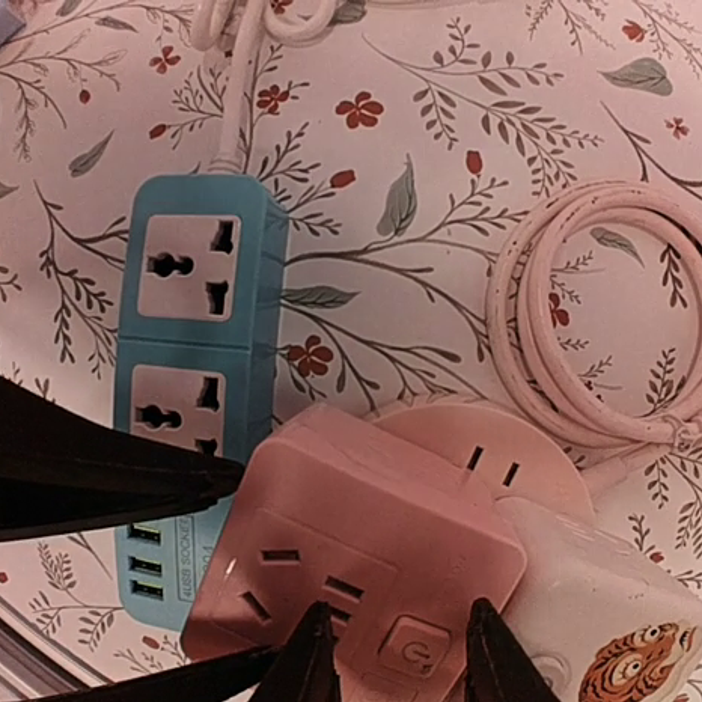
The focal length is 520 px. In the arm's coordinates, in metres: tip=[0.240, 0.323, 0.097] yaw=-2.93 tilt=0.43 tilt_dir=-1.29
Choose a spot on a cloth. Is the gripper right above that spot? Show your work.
Cloth: at (693, 121)
Where the gripper would land: (400, 622)
Offset right in the image ≈ 0.128 m
Offset up in the image ≈ 0.153 m
Image right, in the arm's axes = (cos(yaw), sin(yaw)) = (cos(-2.93), sin(-2.93)) = (-0.978, -0.210)
Image up, in the arm's axes = (-sin(yaw), cos(yaw)) = (0.210, -0.978)
Move = offset right × image right + offset up × image up = 0.128 × (-0.978, -0.210) + 0.153 × (0.210, -0.978) = (-0.093, -0.177) m
Target = tip + move = (0.240, 0.323) + (-0.093, -0.177) = (0.147, 0.146) m
Distance to move = √((-0.093)² + (-0.177)²) = 0.200 m
Lined up (within 0.02 m)? 0.200 ≥ 0.02, so no
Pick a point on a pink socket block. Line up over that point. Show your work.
Pink socket block: at (362, 528)
Where the gripper would land: (400, 622)
Offset right in the image ≈ -0.007 m
Offset up in the image ≈ 0.021 m
Image right, in the arm's axes = (cos(yaw), sin(yaw)) = (cos(-2.93), sin(-2.93)) = (-0.978, -0.210)
Image up, in the arm's axes = (-sin(yaw), cos(yaw)) = (0.210, -0.978)
Move = offset right × image right + offset up × image up = -0.007 × (-0.978, -0.210) + 0.021 × (0.210, -0.978) = (0.011, -0.019) m
Target = tip + move = (0.240, 0.323) + (0.011, -0.019) = (0.251, 0.304) m
Distance to move = √(0.011² + (-0.019)²) = 0.022 m
Lined up to begin with (within 0.02 m)? 0.022 ≥ 0.02, so no
